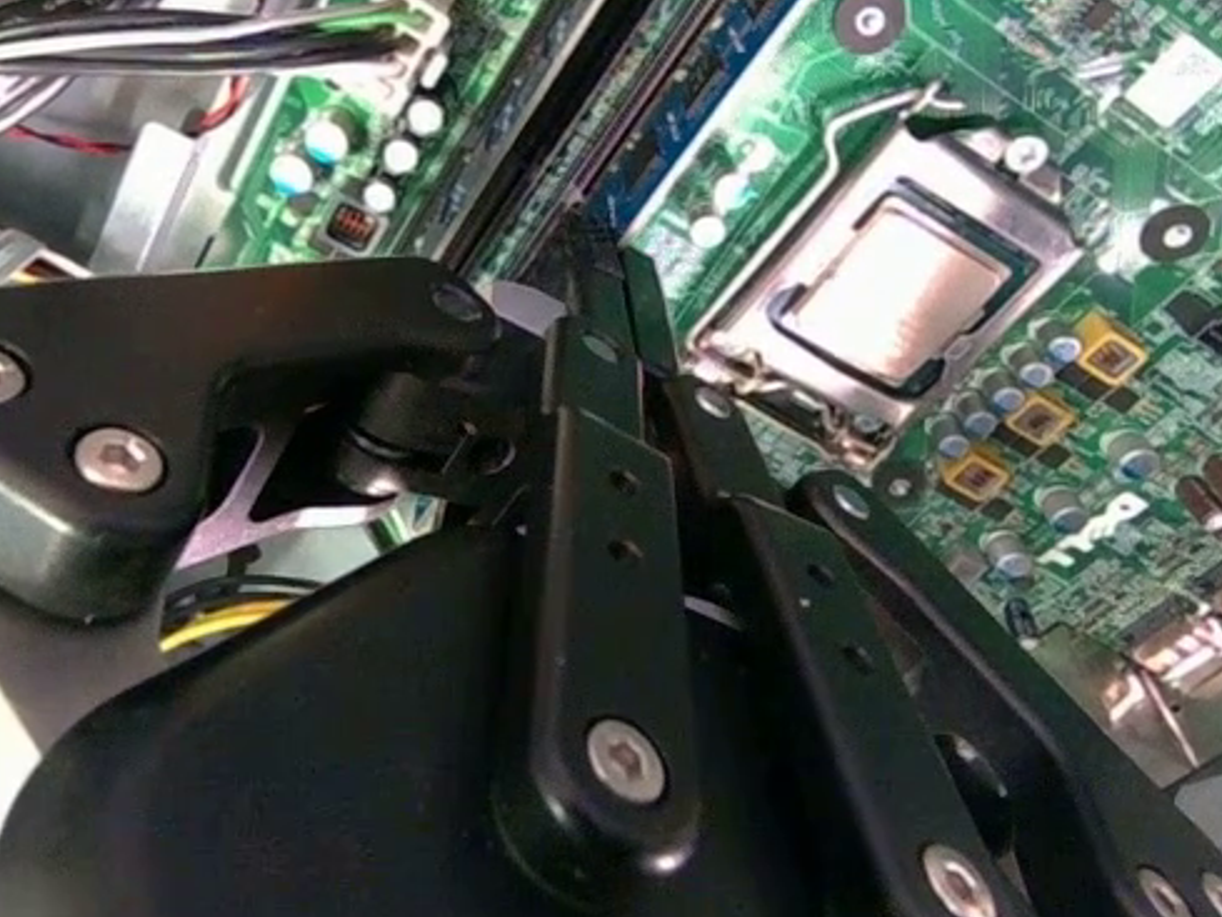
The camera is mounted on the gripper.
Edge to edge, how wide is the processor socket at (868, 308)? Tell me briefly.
Probably around 65 mm.
